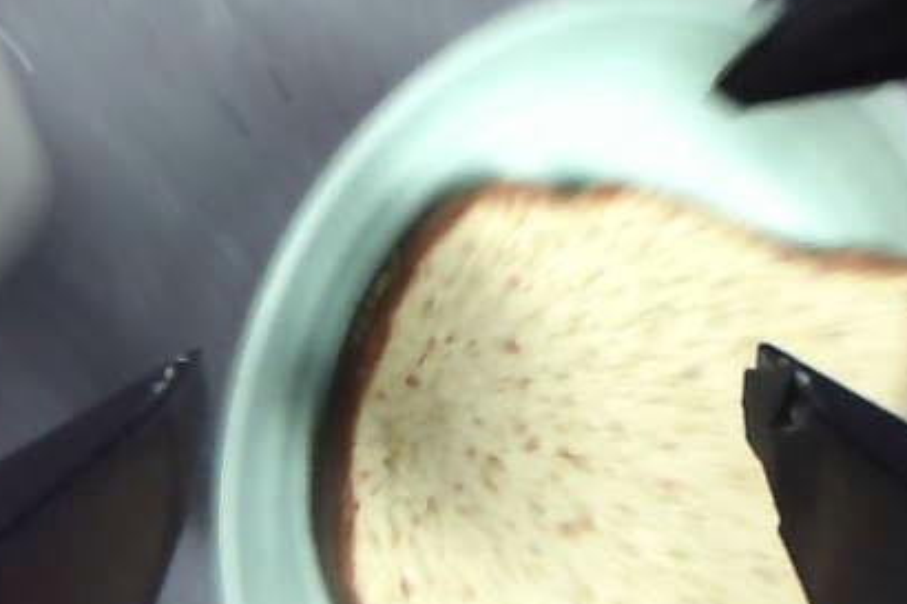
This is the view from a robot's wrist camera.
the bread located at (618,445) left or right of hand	right
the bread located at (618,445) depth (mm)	218
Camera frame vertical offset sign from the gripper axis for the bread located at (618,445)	down
